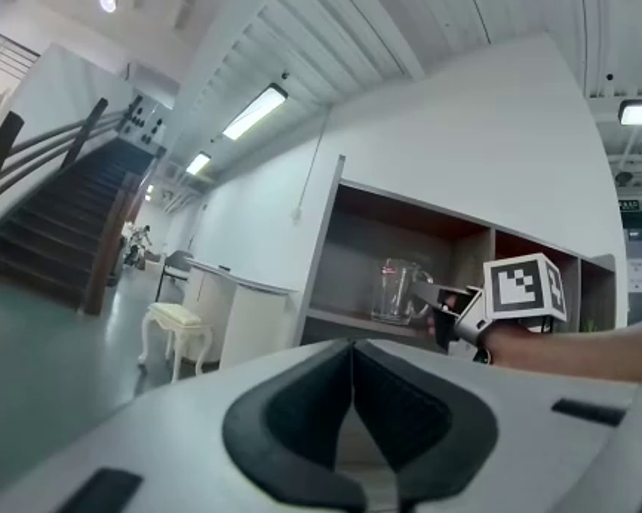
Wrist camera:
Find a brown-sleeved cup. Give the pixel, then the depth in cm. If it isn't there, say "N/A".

N/A

